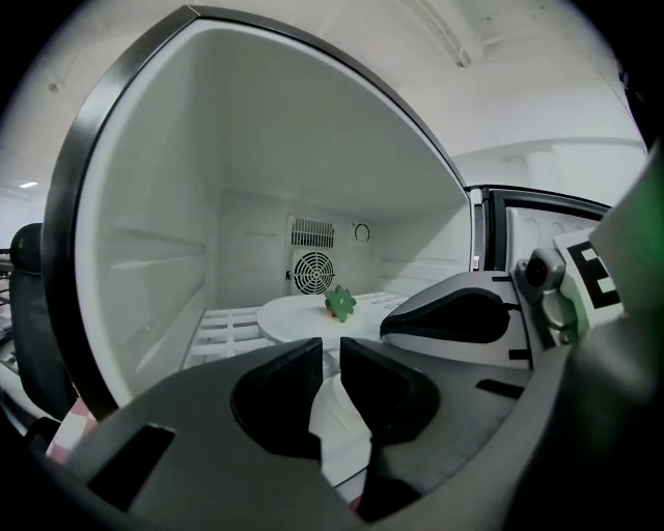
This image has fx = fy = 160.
pixel [352, 197] observed depth (mm): 237
pixel [464, 192] depth value (mm): 187
nearer of pixel [446, 183] and pixel [288, 142]: pixel [288, 142]
camera range to pixel [438, 260] (mm): 253
pixel [332, 119] depth (mm): 92
